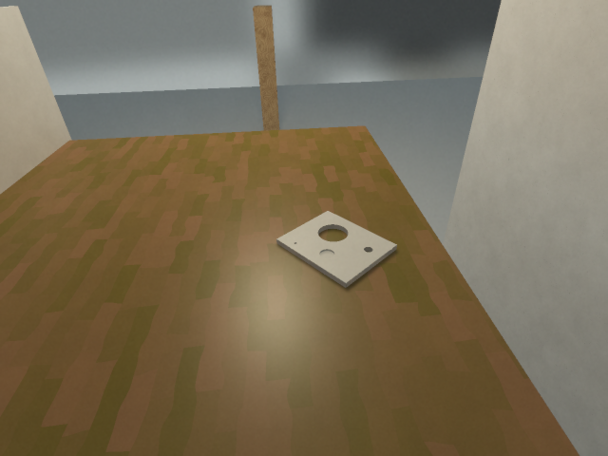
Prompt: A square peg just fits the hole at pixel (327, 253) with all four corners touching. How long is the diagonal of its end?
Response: approx. 24 millimetres

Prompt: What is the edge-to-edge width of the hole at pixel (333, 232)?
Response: approx. 51 millimetres

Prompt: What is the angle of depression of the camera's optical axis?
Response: approx. 34 deg

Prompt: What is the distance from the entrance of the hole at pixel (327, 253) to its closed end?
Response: approx. 3 millimetres

